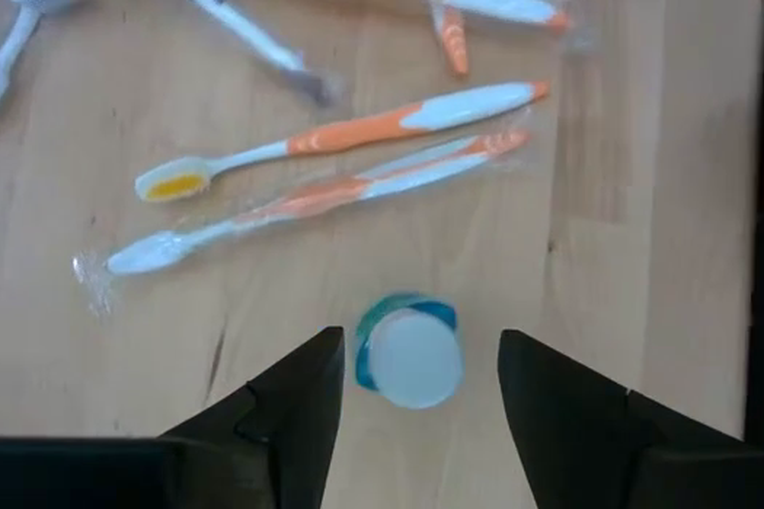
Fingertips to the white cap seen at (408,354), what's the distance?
0.2 in.
